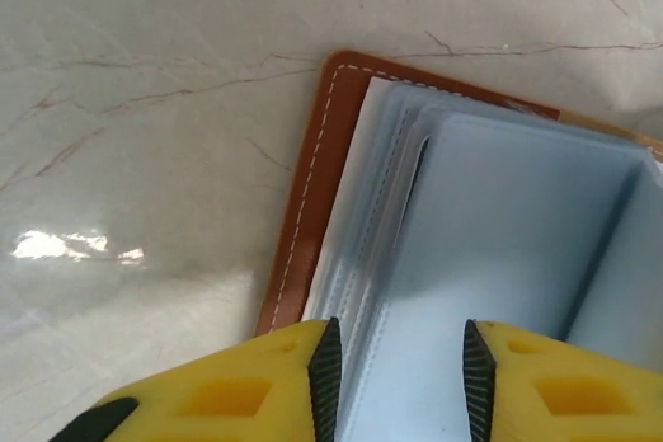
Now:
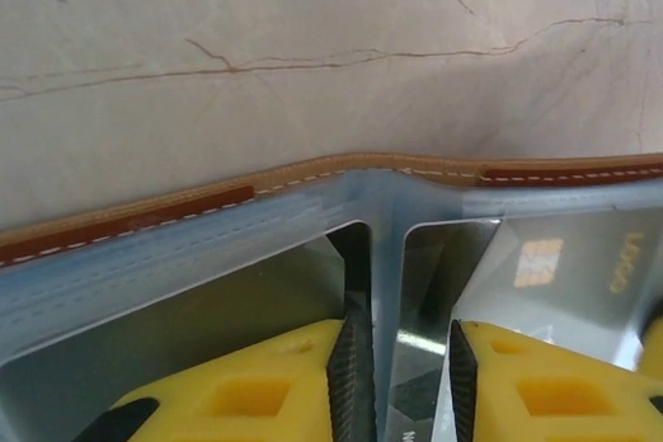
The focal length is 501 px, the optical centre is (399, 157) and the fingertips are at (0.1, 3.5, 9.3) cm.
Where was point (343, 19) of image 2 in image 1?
[527, 19]
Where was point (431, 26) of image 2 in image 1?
[593, 24]
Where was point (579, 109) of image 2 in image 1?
out of view
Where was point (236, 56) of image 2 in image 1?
[455, 44]
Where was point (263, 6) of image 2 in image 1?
[474, 10]
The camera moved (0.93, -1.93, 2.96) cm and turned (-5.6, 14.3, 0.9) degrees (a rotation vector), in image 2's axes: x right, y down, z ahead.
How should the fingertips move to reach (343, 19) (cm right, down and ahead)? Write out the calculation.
Match in image 1: (527, 19)
Lens distortion: small
With the camera's turn undone = (527, 19) rotated by (5.6, -14.3, -0.9) degrees = (399, -31)
Disparity in x = 399 − 343 = 56 px
Pixels from centre = 399 − 399 = 0 px
Depth = (focal length × move right − pixels from centre × move ahead) / disparity = (501 × 0.93 − 0 × 2.96) / 56 = (465.93 − 0) / 56 = 465.93 / 56 = 8.3 cm
Right of the camera = (x − centre x) × depth / focal length = (343 − 399) × 8.3 / 501 = -0.9 cm
Down from the camera = (y − centre y) × depth / focal length = (19 − 157) × 8.3 / 501 = -2.3 cm
From the fingertips = (right, down, depth) − fingertips = (-0.9, -2.3, 8.3) − (0.1, 3.5, 9.3) = (-1.0, -5.8, -1.0) cm
If I closed now, would that point be between the fingertips? no
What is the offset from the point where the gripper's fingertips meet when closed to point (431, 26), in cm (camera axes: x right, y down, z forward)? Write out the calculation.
Match in image 1: (593, 24)
Lens distortion: small
With the camera's turn undone = (593, 24) rotated by (5.6, -14.3, -0.9) degrees = (461, -22)
Disparity in y = -22 − 26 = -48 px
Pixels from centre = -22 − 157 = -179 px
Depth = (focal length × move down − pixels from centre × move ahead) / disparity = (501 × (-1.93) − (-179) × 2.96) / (-48) = (-966.93 − (-529.84)) / (-48) = -437.09 / (-48) = 9.1 cm
Right of the camera = (x − centre x) × depth / focal length = (431 − 399) × 9.1 / 501 = 0.6 cm
Down from the camera = (y − centre y) × depth / focal length = (26 − 157) × 9.1 / 501 = -2.4 cm
From the fingertips = (right, down, depth) − fingertips = (0.6, -2.4, 9.1) − (0.1, 3.5, 9.3) = (0.5, -5.9, -0.2) cm
If I closed now, would that point be between the fingertips? no
